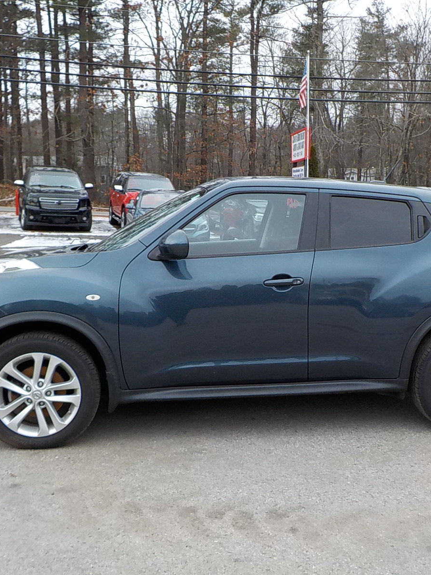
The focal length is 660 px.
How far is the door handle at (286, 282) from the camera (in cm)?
378.0
